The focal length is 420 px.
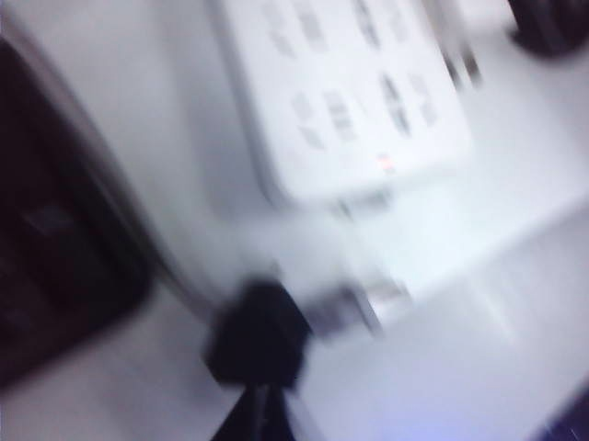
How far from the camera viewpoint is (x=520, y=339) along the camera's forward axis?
258 mm

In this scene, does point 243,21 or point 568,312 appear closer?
point 243,21

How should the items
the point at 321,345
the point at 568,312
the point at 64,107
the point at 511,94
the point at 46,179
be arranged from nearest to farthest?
1. the point at 46,179
2. the point at 64,107
3. the point at 321,345
4. the point at 511,94
5. the point at 568,312

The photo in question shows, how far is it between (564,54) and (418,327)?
6.77 inches

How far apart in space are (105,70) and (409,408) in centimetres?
22.1

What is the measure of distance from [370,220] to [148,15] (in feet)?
0.442

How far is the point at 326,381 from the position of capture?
0.198 metres

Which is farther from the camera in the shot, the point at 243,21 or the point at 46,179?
the point at 243,21

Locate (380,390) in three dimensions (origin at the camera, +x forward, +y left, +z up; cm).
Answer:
(22.1, -4.1, -8.9)

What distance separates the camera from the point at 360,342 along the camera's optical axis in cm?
21.1

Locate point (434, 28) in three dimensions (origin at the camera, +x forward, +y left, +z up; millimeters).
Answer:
(189, -60, 88)

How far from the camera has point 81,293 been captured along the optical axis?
0.457 ft

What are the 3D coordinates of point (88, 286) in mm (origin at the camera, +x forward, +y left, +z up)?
(140, 71, -22)

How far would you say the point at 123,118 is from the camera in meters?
0.172

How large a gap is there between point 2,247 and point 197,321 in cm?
7.0

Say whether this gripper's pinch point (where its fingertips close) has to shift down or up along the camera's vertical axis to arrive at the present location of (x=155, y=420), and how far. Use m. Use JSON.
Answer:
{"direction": "down", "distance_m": 0.035}

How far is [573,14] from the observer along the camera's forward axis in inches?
8.50

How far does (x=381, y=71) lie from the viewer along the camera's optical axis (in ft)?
0.580

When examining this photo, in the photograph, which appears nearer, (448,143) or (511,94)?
(448,143)

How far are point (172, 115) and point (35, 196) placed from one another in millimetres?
63

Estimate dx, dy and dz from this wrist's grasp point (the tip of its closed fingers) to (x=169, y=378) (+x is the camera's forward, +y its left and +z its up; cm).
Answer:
(6.3, 4.1, -2.1)

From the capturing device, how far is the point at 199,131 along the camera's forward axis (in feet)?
0.589

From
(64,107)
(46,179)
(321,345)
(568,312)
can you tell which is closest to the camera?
(46,179)

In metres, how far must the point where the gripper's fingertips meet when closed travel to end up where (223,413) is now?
0.078

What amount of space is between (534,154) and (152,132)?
195mm

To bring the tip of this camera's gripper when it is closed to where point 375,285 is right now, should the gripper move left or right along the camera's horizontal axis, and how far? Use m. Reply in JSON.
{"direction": "right", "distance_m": 0.042}

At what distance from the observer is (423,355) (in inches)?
9.24
